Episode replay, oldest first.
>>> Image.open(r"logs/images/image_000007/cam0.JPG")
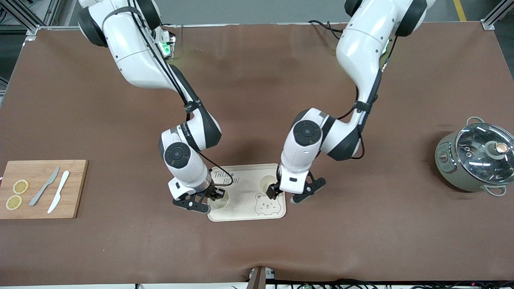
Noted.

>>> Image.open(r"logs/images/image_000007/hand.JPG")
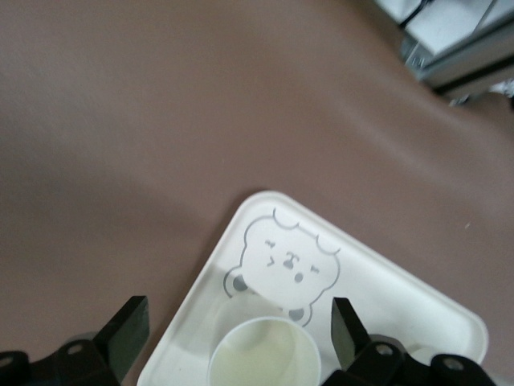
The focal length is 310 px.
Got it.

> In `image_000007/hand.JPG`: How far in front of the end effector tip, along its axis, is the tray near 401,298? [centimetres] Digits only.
14.4
